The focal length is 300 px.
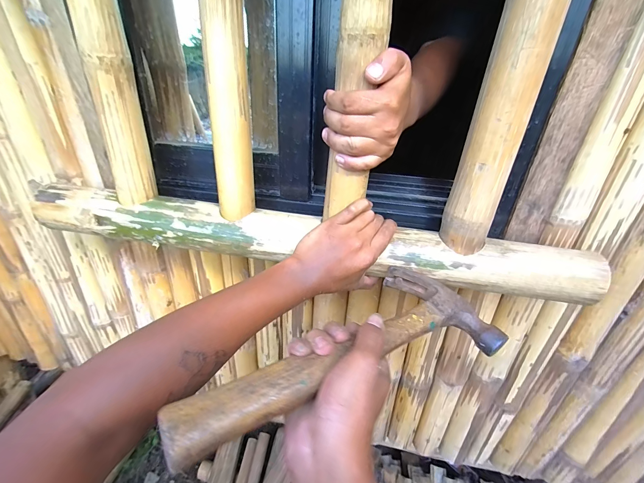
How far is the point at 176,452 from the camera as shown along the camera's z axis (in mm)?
170

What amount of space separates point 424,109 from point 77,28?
416 mm

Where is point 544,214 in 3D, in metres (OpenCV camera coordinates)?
(0.291, -0.036, 0.394)

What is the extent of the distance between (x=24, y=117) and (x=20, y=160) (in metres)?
0.094

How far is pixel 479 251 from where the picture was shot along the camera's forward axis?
370 millimetres

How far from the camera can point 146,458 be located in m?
1.302

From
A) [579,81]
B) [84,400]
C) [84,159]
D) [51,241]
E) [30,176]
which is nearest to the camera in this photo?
[84,400]

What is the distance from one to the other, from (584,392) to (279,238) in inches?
23.42

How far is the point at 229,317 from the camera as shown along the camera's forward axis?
0.945 feet

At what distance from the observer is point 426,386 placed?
593mm

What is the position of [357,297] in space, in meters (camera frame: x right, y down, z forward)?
(0.064, 0.100, 0.539)

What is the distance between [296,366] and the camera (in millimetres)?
231

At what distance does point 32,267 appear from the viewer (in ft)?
2.198

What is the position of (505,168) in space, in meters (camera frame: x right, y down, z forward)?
(0.195, -0.078, 0.319)

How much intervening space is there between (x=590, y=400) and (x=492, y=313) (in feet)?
0.837

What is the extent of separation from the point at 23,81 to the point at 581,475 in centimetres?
124.8

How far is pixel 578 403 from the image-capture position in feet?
1.770

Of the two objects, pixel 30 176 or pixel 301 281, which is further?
pixel 30 176

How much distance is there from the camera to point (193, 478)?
124.0 centimetres

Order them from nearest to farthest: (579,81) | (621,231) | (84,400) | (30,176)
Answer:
(84,400)
(579,81)
(621,231)
(30,176)

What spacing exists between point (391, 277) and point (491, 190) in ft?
0.502

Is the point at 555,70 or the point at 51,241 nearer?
the point at 555,70

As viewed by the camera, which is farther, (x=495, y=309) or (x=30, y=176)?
(x=30, y=176)
